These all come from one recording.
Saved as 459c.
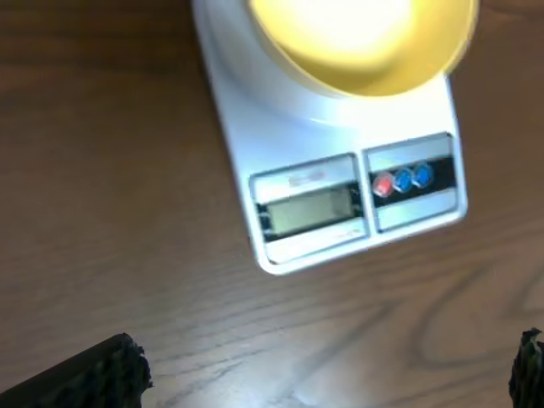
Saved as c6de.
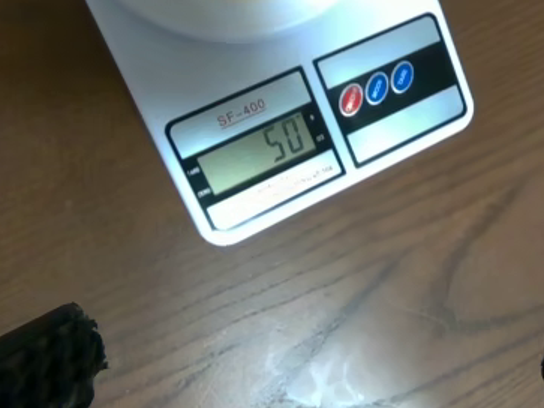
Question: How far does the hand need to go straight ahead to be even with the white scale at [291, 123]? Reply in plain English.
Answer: Roughly 14.0 cm ahead of the tips.

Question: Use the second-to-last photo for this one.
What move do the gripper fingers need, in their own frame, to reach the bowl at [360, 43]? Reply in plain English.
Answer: About 1.6 cm to the right, 6.3 cm up and 17.9 cm forward.

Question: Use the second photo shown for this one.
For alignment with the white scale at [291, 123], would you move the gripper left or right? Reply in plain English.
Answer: My answer: left.

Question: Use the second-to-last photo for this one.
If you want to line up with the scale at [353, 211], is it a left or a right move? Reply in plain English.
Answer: right

